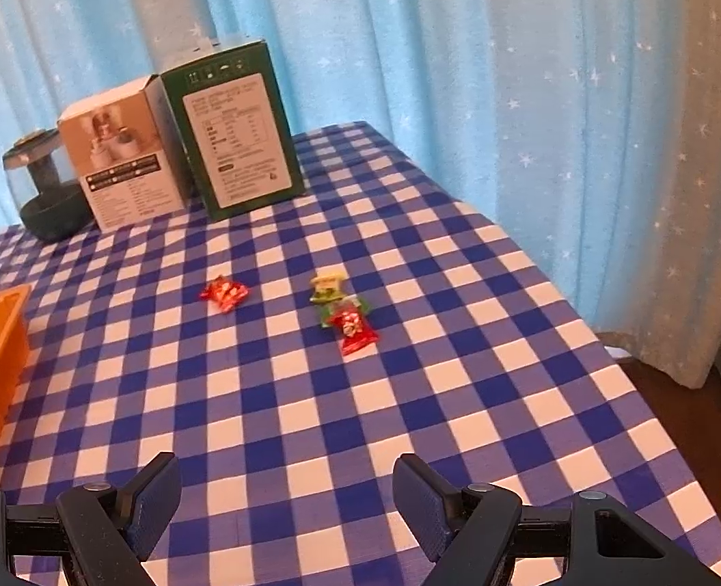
Q: What's the depth to the spot at pixel (537, 158)? Roughly is fine. Reply in plain English.
A: Somewhere near 918 mm.
Q: How far off is the spot at pixel (49, 143) from whoever took this picture? Roughly is fine. Reply in plain English.
A: The spot at pixel (49, 143) sits about 642 mm away.
Q: How far into the scene is the spot at pixel (644, 222), counting from the camera? Roughly is fine. Reply in plain English.
A: Looks like 1053 mm.
